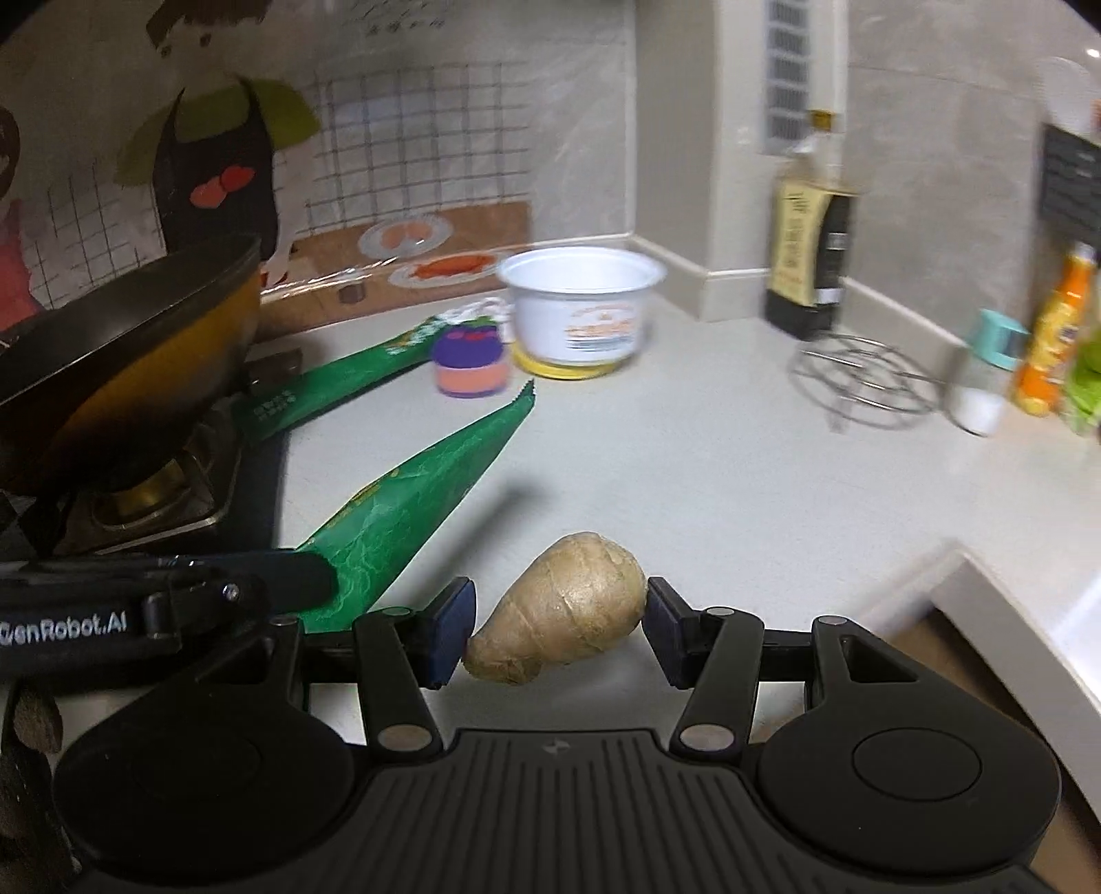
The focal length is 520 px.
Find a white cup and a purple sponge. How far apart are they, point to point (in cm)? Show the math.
White cup: at (581, 307), depth ~ 39.9 cm
Purple sponge: at (473, 360), depth ~ 43.9 cm
Offset across the image ~ 9.9 cm
Depth offset = 43.9 - 39.9 = 4.0 cm
Distance = sqrt(offset across the image**2 + depth offset**2) = sqrt(9.9**2 + 4.0**2) = 10.7 cm
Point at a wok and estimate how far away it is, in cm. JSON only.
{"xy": [124, 345], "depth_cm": 20.1}
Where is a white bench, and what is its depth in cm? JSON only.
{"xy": [689, 467], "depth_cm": 36.5}
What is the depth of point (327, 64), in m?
0.42
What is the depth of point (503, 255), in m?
0.64
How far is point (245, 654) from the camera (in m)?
0.07
